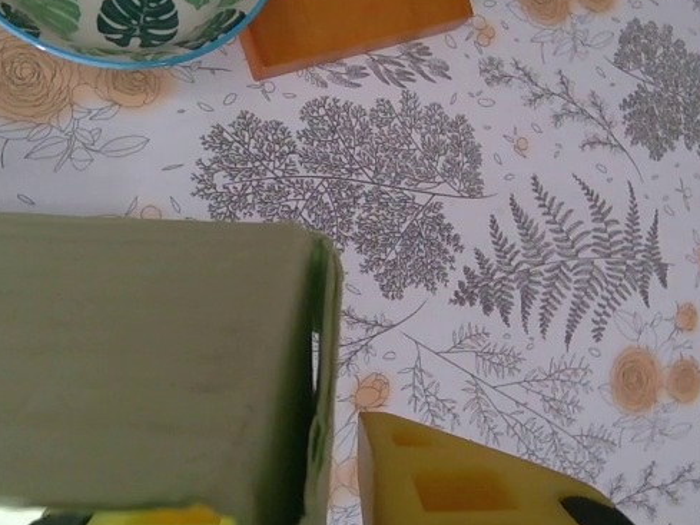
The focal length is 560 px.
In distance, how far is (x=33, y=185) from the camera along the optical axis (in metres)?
0.22

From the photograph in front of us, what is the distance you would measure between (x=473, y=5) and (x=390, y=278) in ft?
0.53

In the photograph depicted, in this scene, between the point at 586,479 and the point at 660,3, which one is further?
the point at 660,3

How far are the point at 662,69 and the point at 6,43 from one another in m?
0.38

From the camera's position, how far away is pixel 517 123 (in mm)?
319

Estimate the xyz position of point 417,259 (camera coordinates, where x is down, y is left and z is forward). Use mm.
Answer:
(-2, -35, 293)

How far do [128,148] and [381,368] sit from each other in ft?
0.53

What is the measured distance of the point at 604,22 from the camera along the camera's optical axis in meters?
0.34

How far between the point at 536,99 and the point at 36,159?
264 millimetres

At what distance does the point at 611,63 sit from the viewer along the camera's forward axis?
1.137 ft

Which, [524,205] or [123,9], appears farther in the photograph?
[524,205]

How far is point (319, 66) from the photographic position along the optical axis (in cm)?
27.3

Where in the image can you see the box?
(72, 359)

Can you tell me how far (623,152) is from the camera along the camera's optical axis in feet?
1.15

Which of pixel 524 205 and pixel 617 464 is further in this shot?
pixel 617 464

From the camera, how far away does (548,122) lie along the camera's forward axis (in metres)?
0.33

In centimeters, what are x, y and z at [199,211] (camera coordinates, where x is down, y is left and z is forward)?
(-2.3, 6.9, 25.0)

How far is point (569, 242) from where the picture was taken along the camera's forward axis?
0.33 meters
